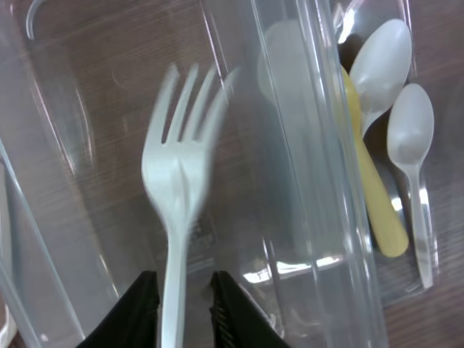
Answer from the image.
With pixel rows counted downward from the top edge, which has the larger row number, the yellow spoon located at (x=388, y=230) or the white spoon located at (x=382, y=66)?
the yellow spoon
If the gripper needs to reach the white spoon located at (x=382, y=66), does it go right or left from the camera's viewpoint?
right
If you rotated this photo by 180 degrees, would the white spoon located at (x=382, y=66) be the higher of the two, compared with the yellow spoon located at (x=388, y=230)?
no
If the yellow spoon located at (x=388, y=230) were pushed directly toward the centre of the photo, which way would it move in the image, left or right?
left
